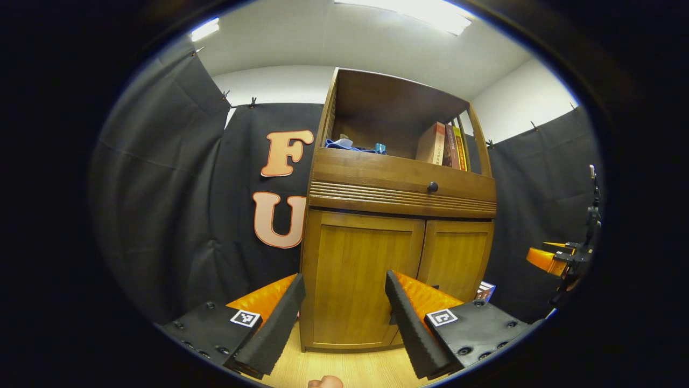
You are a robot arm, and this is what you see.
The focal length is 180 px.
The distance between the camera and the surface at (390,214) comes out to 37.3 centimetres.
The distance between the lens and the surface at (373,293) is 35.0 centimetres.
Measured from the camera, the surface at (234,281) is 75.0 centimetres away.
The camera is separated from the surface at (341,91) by 63.9 centimetres.
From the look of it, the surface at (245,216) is 84.0 centimetres from the camera.
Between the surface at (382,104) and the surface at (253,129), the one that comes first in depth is the surface at (382,104).
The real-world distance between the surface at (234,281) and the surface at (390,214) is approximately 99.3 centimetres.
